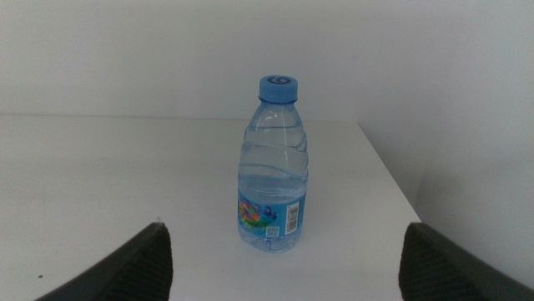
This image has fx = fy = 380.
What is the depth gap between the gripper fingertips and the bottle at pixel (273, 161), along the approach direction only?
around 20.2 cm
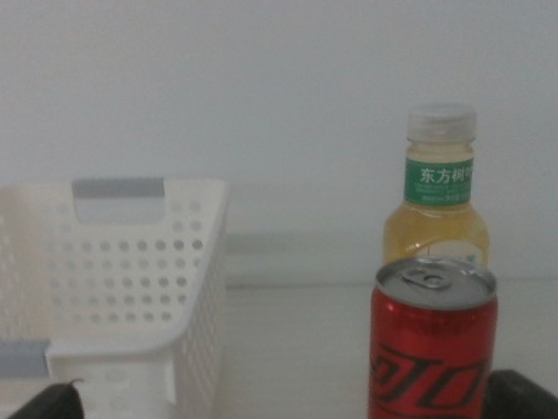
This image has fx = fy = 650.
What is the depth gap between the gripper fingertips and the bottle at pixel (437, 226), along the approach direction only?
around 27.3 cm
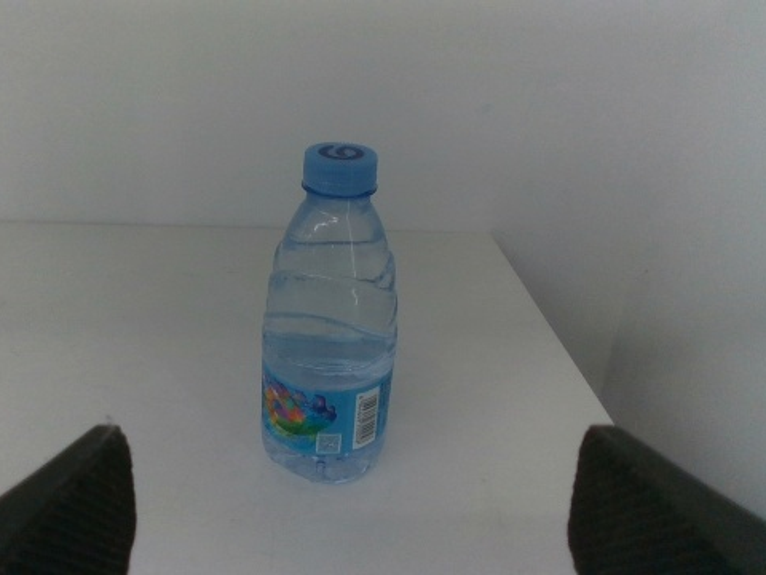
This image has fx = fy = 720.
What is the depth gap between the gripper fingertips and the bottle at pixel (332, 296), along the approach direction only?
around 20.1 cm
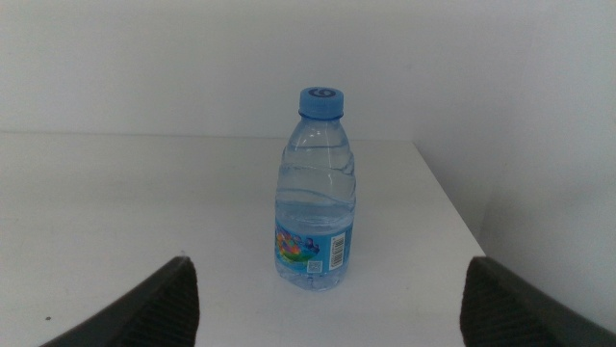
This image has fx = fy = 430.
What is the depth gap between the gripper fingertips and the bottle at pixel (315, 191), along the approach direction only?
around 20.2 cm
